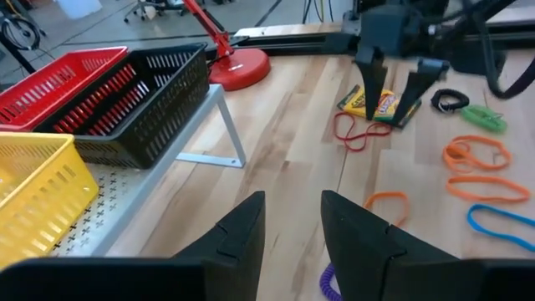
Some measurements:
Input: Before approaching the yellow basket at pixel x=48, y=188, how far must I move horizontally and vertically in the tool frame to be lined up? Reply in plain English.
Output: The gripper should go 17.1 cm to the left and 3.5 cm down.
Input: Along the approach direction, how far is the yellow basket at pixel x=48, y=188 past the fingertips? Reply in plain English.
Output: About 7.7 cm.
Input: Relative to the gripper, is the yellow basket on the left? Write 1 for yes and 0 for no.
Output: 1
